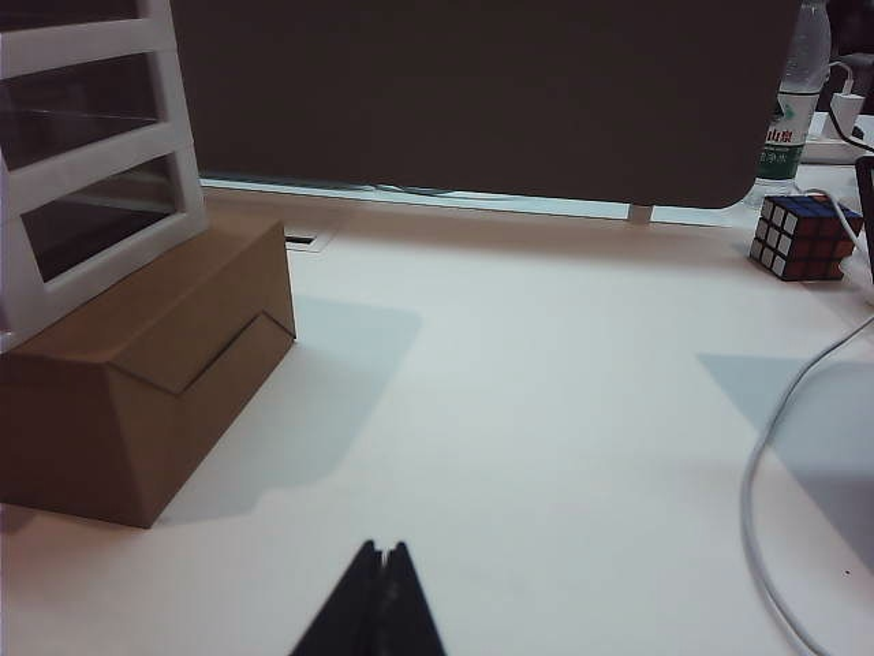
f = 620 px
> In this image, how far are the gripper's fingertips from the brown cardboard box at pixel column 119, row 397? [inches] Number only.
7.9
